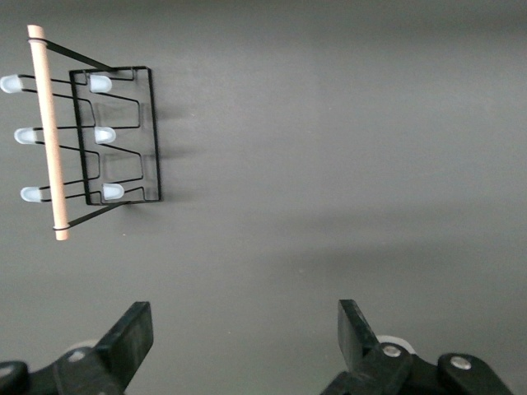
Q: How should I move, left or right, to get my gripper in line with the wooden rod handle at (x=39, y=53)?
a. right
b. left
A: b
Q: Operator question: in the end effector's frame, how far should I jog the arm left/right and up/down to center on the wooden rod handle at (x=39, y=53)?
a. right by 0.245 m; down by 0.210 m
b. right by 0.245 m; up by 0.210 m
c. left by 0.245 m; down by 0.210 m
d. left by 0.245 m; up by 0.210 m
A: d
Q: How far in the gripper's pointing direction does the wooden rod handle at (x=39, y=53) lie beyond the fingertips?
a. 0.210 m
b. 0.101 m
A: a
